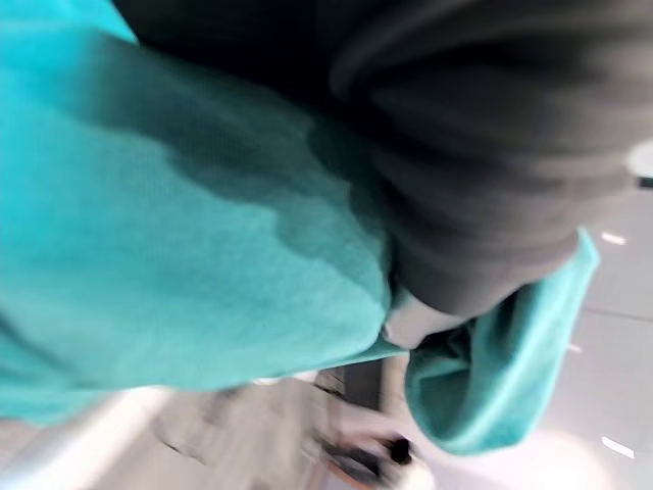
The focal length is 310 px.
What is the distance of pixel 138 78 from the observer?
0.07 meters

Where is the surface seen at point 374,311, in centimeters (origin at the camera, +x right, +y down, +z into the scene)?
(1.2, 1.7, 9.3)

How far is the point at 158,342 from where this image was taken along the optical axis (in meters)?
0.08

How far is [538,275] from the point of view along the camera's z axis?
3.03 inches

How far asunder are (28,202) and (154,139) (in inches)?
1.24

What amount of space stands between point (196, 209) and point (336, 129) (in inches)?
1.65

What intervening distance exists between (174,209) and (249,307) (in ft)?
0.11

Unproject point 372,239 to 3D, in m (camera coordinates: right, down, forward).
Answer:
(0.011, -0.004, 0.091)

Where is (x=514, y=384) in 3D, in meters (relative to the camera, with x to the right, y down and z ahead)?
(0.057, 0.041, 0.098)

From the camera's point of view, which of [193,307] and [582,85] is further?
[193,307]

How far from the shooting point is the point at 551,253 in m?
0.07

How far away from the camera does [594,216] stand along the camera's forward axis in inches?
2.78

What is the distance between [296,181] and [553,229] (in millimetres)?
63

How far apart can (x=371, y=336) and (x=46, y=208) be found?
0.09m

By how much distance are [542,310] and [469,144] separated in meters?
0.06

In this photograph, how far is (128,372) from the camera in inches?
3.47

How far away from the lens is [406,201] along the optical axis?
0.08 metres

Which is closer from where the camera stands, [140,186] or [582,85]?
[582,85]

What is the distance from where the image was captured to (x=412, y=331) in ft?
0.32

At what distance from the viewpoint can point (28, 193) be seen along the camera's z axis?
0.07 m
